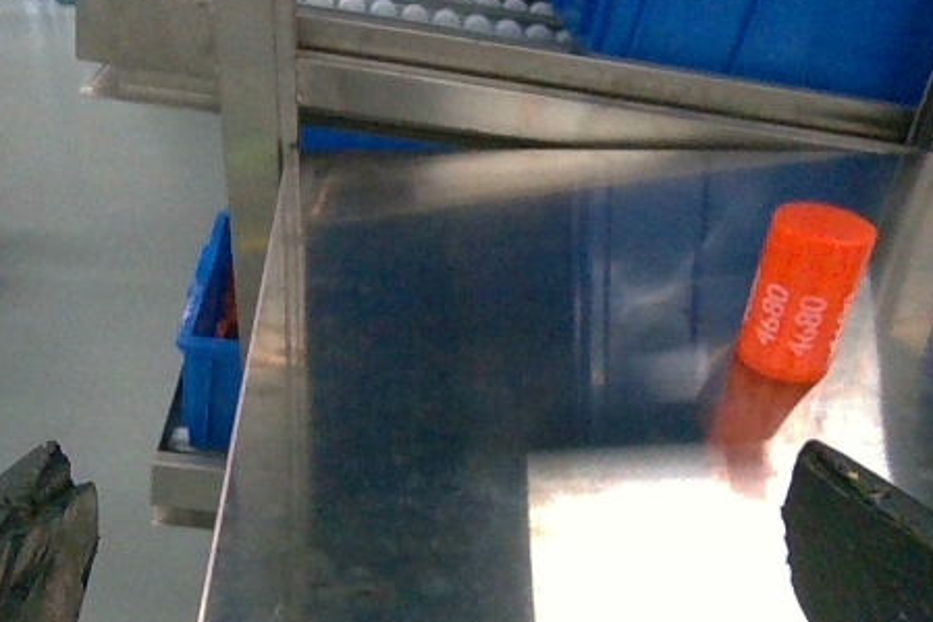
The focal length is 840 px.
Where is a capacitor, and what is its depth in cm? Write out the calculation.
Position in the image: (803, 294)
Endpoints: (773, 378), (831, 205)
Size in pixels = √((831 - 773)² + (378 - 205)²) = 182 px
True size ≈ 9.3 cm
Depth = focal length × true size / size in pixels = 840 × 9.3 / 182 = 42.9 cm
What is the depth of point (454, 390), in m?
0.428
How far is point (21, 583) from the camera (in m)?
0.083
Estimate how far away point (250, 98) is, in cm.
70.4
